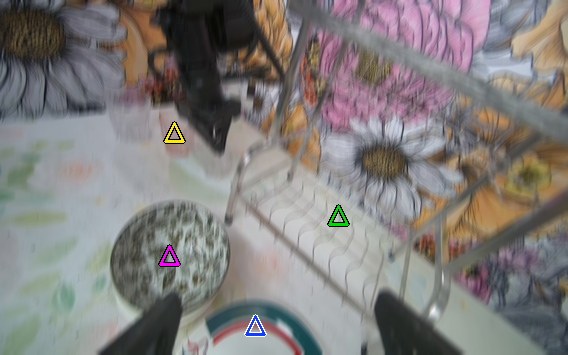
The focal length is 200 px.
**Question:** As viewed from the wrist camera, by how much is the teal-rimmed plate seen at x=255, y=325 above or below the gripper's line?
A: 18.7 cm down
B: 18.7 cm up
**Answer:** A

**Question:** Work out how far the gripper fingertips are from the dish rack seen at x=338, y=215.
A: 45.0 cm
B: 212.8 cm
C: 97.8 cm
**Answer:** A

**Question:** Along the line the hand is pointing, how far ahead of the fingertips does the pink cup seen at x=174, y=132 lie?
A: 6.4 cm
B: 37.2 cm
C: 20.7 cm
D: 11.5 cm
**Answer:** B

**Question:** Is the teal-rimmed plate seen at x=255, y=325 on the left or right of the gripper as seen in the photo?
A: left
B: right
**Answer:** A

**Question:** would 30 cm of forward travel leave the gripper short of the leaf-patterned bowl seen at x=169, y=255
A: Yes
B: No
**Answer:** B

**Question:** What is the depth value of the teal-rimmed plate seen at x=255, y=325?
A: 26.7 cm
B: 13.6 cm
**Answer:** A

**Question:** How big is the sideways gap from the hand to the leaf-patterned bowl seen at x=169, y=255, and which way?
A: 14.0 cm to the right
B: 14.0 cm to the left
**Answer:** B

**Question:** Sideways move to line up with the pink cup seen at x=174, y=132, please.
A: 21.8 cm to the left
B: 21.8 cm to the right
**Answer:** A

